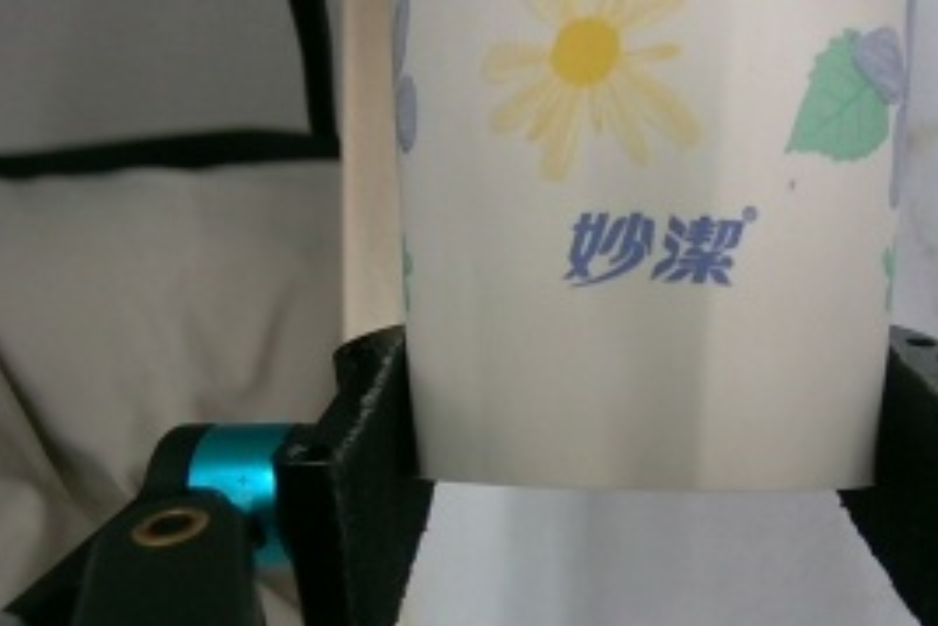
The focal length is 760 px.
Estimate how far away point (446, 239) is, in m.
0.083
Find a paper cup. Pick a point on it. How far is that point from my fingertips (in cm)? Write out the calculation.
Where the fingertips would meet: pixel (633, 463), depth ≈ 11.2 cm
Paper cup: pixel (649, 141), depth ≈ 7.4 cm
Ahead = object depth − fingertip depth = 7.4 − 11.2 = -3.8 cm
Right of the fingertips ≈ -0.1 cm
Down from the fingertips ≈ -3.4 cm
Total distance = √(ahead² + right² + down²) = √((-3.8)² + (-0.1)² + (-3.4)²) = 5.1 cm
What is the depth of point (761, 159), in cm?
7.5
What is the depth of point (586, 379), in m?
0.078
